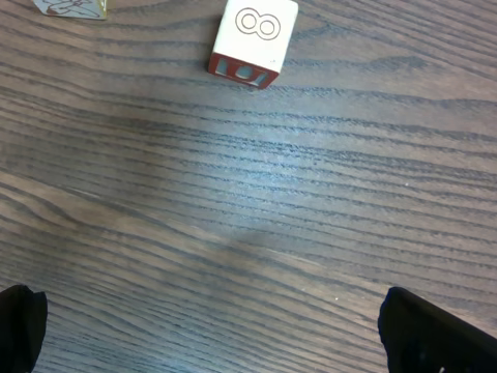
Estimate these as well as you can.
how far forward must the claw go to be level with the cube at (257, 24)
Tell me briefly. Still 0.084 meters.
What left-right shift would put the TCP in line with the cube at (257, 24)? Tell me briefly. About 0.024 meters to the right.
Using the camera on my hand, how far up or down is the cube at (257, 24) from where I point? Tell me briefly. The cube at (257, 24) is 0.072 meters up.
